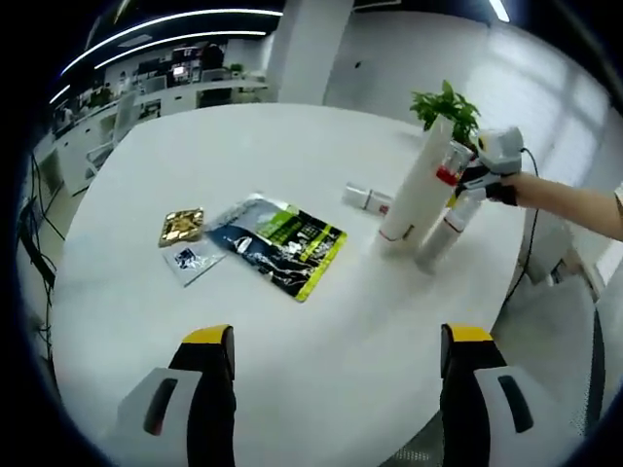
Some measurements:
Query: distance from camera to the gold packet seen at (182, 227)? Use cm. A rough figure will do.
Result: 22
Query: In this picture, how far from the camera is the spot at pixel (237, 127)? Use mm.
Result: 497
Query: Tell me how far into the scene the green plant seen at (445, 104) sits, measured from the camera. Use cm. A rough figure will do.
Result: 72
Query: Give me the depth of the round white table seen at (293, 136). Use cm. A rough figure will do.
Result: 51
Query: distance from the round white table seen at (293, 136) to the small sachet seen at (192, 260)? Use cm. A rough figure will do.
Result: 45
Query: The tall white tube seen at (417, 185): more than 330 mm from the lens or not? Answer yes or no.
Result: No
